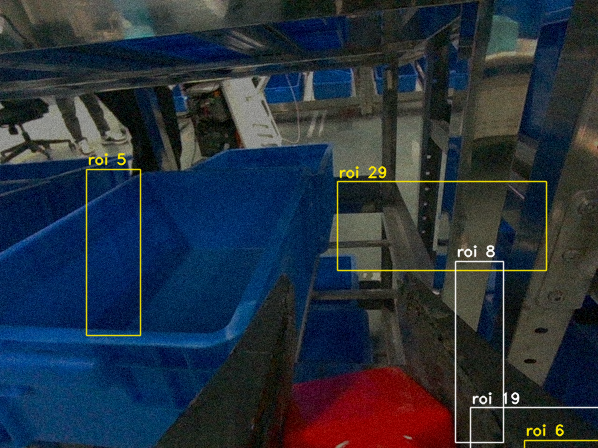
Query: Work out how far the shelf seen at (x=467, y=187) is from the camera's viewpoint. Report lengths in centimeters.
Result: 28.0 cm.
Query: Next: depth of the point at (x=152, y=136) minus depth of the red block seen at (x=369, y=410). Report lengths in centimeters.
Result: 98.8 cm.
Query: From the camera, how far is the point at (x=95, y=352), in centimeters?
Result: 29.2 cm.
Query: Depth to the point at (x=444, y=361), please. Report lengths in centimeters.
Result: 7.1 cm.
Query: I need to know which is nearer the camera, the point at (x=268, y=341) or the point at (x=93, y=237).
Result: The point at (x=268, y=341).
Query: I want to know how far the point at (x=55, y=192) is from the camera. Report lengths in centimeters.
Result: 87.7 cm.
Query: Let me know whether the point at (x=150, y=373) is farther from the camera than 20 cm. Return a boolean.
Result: True
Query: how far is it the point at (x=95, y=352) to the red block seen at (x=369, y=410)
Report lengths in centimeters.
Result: 28.7 cm.
